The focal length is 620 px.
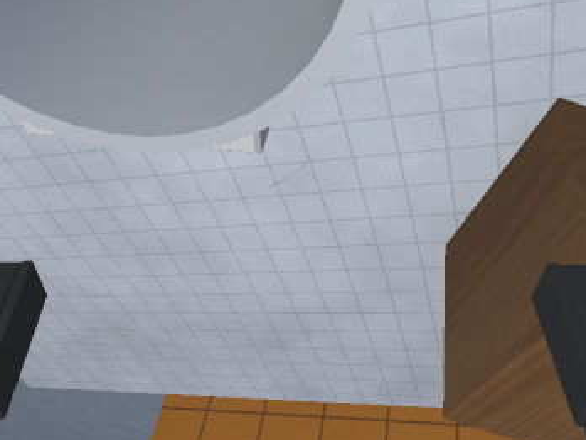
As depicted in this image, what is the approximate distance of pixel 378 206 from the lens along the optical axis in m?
0.223

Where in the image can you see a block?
(568, 214)

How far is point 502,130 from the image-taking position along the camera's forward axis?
18.9 centimetres

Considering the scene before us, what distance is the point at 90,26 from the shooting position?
0.319ft

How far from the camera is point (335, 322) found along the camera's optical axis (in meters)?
0.285

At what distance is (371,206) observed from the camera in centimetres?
22.3

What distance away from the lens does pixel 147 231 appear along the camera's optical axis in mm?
258

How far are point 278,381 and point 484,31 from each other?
0.230 meters

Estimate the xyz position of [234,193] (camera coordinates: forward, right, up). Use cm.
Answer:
(23.1, -2.2, 1.0)

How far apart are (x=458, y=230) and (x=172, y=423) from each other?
1.424ft

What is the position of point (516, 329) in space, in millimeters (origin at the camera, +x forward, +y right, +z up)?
(161, 57, -28)

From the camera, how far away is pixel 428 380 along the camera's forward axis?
0.308m

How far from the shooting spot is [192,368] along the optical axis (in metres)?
0.346

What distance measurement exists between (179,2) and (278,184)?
120mm
